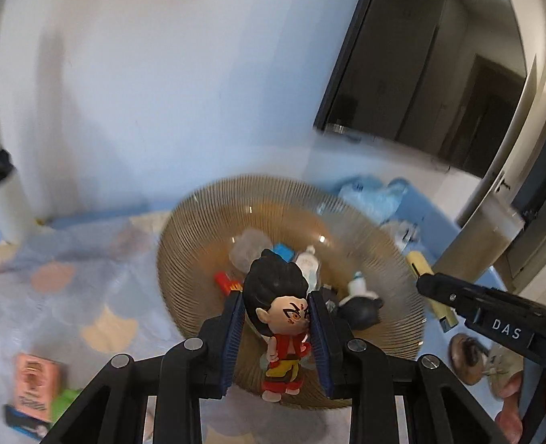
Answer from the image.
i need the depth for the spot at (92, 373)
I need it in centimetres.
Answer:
I'd estimate 13.7 centimetres.
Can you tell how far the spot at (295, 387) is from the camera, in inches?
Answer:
It's about 3.9 inches away.
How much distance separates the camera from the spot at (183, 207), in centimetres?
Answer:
That's 22.0 centimetres.
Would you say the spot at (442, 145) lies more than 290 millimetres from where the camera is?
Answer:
yes
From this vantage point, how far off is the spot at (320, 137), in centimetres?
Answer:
It's about 38.8 centimetres away.
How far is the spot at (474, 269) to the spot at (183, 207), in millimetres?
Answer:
Straight line: 364 millimetres.
